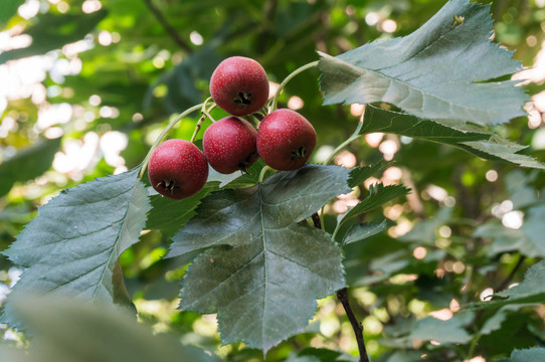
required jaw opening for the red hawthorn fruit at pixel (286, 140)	1.8 centimeters
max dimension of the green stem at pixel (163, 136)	3.1 centimeters
